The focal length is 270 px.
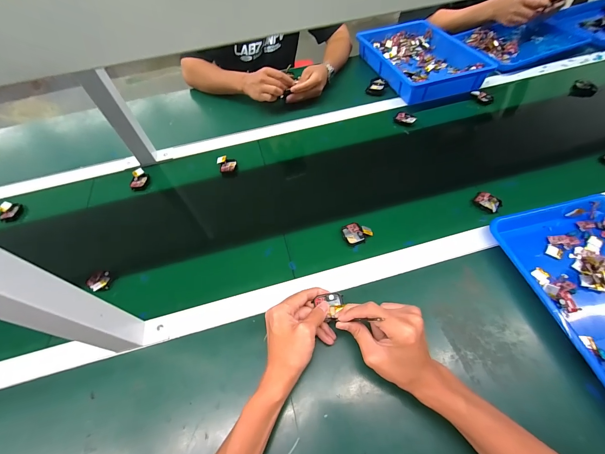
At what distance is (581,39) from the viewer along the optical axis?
31.77 inches

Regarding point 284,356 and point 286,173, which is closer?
point 284,356

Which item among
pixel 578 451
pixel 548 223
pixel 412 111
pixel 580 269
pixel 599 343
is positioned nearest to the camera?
pixel 578 451

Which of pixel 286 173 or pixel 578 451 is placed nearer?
pixel 578 451

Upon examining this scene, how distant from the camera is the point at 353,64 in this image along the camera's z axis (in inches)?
35.14

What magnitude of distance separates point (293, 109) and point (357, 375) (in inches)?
27.61

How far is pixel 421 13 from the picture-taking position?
3.178 feet

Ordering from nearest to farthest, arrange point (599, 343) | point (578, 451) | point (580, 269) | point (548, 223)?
1. point (578, 451)
2. point (599, 343)
3. point (580, 269)
4. point (548, 223)

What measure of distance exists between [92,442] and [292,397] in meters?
0.27

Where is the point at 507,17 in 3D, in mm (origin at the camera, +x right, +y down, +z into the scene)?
(632, -646, 826)

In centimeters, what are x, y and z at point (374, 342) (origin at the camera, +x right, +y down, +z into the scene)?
(8.9, 14.3, 33.1)

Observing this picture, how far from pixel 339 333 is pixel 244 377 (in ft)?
0.50

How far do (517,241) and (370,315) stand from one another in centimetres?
32.1

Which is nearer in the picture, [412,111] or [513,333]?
[513,333]

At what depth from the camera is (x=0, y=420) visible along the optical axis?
36.9 centimetres

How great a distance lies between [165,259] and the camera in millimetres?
771

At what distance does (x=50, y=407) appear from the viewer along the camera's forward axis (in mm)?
373

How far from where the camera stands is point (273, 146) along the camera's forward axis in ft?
3.84

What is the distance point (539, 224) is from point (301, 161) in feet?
2.79

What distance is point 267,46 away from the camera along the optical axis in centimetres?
90.5

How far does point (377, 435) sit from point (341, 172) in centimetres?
95.8

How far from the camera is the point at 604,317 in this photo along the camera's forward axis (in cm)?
38.8

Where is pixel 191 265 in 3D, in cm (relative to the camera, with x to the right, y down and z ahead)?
(-18.9, 6.5, 45.6)
